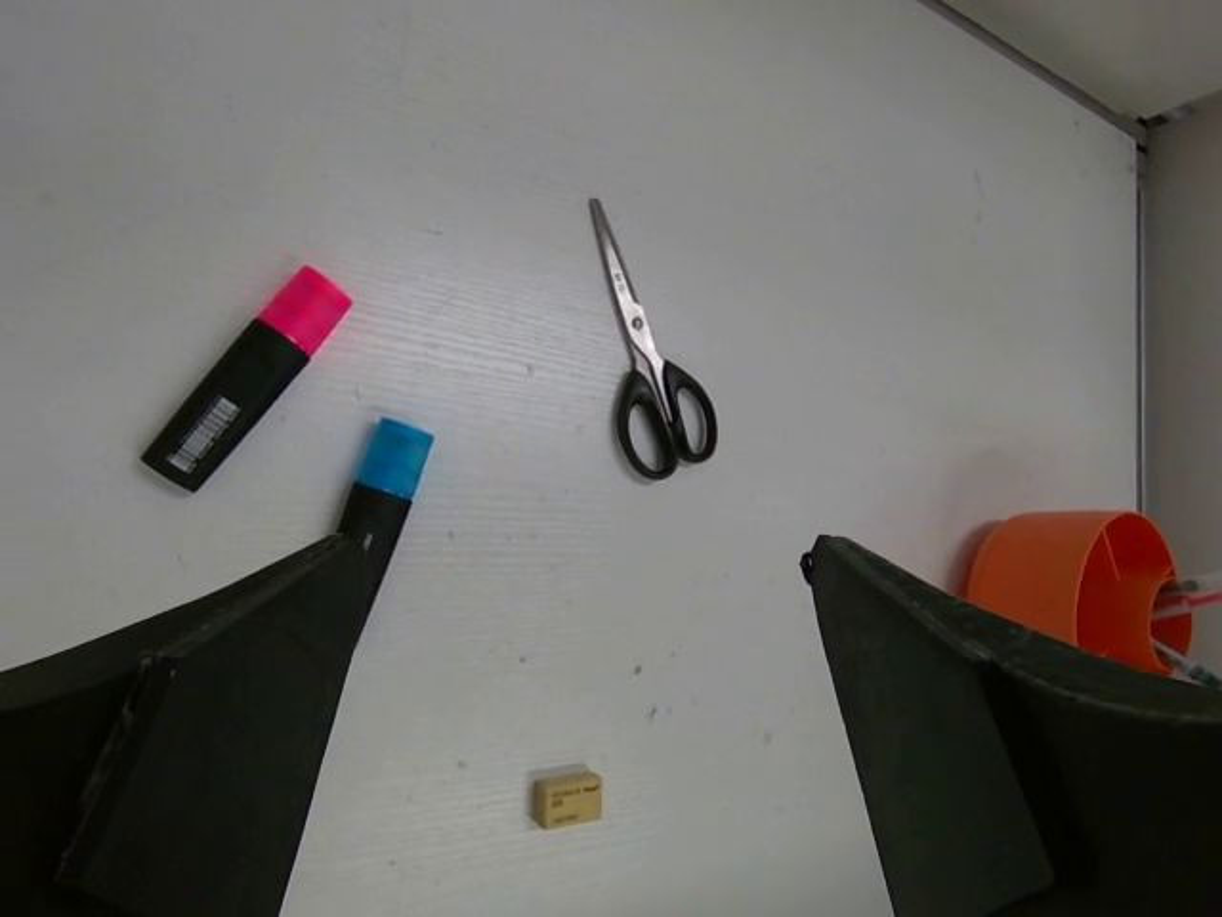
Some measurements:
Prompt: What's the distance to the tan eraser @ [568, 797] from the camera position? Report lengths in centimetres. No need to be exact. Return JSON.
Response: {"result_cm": 37}

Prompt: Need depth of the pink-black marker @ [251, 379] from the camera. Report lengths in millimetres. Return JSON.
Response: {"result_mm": 303}

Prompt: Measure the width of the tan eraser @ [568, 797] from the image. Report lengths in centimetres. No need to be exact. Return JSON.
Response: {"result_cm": 4}

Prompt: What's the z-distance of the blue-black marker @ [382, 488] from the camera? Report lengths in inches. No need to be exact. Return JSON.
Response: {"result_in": 13}

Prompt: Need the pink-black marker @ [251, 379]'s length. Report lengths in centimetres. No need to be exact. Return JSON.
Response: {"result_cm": 10}

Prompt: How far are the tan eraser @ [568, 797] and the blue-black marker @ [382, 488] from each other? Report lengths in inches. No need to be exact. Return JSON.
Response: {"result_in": 7}

